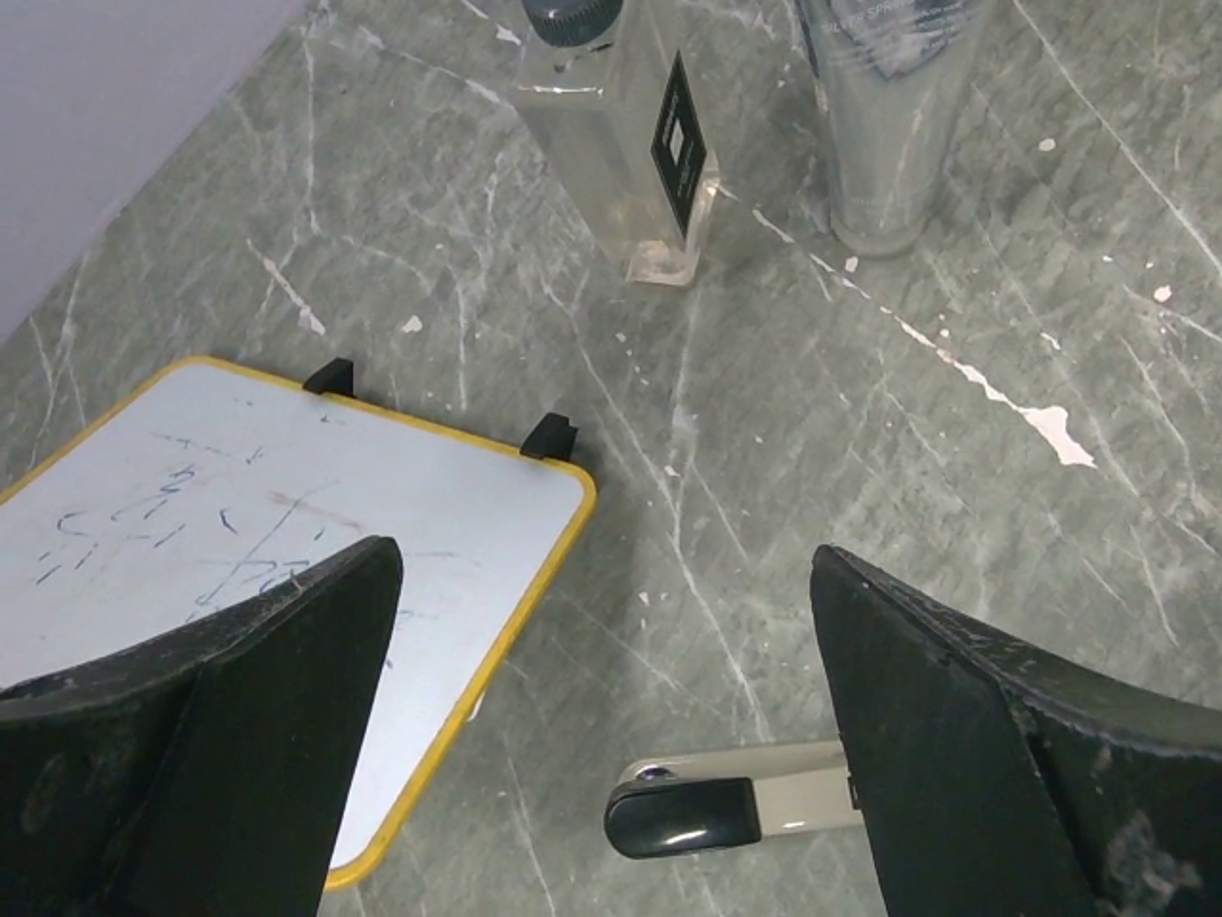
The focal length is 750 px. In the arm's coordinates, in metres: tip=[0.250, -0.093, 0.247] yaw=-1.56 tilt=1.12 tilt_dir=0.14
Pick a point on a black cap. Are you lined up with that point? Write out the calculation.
Black cap: at (575, 29)
Spot straight below the gripper: (747, 609)
Error right in the image ≈ -0.032 m
Error up in the image ≈ 0.194 m
Image right, in the arm's axes = (cos(yaw), sin(yaw)) = (cos(-1.56), sin(-1.56)) = (0.011, -1.000)
Image up, in the arm's axes = (-sin(yaw), cos(yaw)) = (1.000, 0.011)
Move = error right × image right + error up × image up = -0.032 × (0.011, -1.000) + 0.194 × (1.000, 0.011) = (0.194, 0.034) m
New position = tip + move = (0.250, -0.093) + (0.194, 0.034) = (0.444, -0.059) m
Length of the move = √(0.194² + 0.034²) = 0.197 m
Lined up (within 0.02 m)? 0.197 ≥ 0.02, so no
